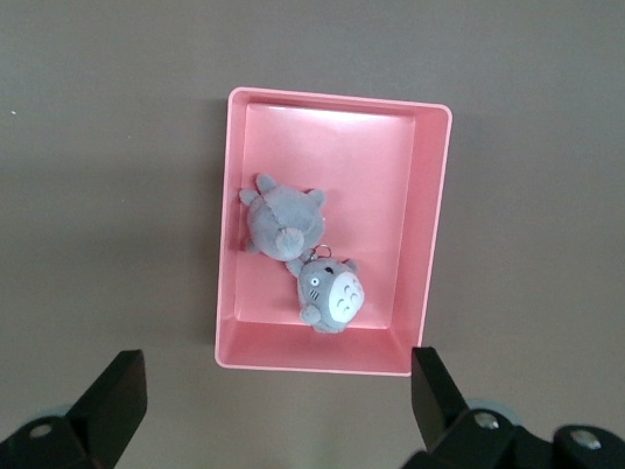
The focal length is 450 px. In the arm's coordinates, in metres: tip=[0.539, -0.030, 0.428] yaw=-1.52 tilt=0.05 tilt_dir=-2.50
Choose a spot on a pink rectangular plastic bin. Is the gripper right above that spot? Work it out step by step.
Pink rectangular plastic bin: pixel (373, 154)
Where the gripper would land: (287, 191)
Offset right in the picture ≈ 0.113 m
Offset up in the picture ≈ 0.039 m
Picture right, in the arm's axes = (cos(yaw), sin(yaw)) = (cos(-1.52), sin(-1.52)) = (0.051, -0.999)
Picture up, in the arm's axes = (-sin(yaw), cos(yaw)) = (0.999, 0.051)
Move = offset right × picture right + offset up × picture up = 0.113 × (0.051, -0.999) + 0.039 × (0.999, 0.051) = (0.045, -0.111) m
Goal = tip + move = (0.539, -0.030) + (0.045, -0.111) = (0.584, -0.141) m
Length of the move = √(0.045² + (-0.111)²) = 0.120 m
Lined up (within 0.02 m)? 0.120 ≥ 0.02, so no
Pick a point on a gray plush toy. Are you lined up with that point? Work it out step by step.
Gray plush toy: pixel (286, 218)
Where the gripper would land: (287, 191)
Offset right in the picture ≈ 0.000 m
Offset up in the picture ≈ -0.028 m
Picture right, in the arm's axes = (cos(yaw), sin(yaw)) = (cos(-1.52), sin(-1.52)) = (0.051, -0.999)
Picture up, in the arm's axes = (-sin(yaw), cos(yaw)) = (0.999, 0.051)
Move = offset right × picture right + offset up × picture up = 0.000 × (0.051, -0.999) + (-0.028) × (0.999, 0.051) = (-0.028, -0.001) m
Goal = tip + move = (0.539, -0.030) + (-0.028, -0.001) = (0.511, -0.031) m
Length of the move = √((-0.028)² + (-0.001)²) = 0.028 m
Lined up (within 0.02 m)? 0.028 ≥ 0.02, so no
